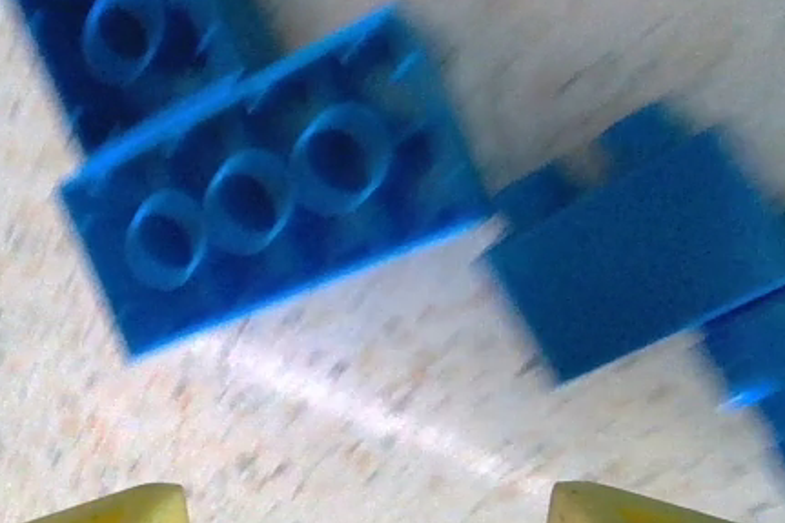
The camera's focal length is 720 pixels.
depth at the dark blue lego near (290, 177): 0.105 metres
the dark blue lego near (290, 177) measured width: 0.032 metres
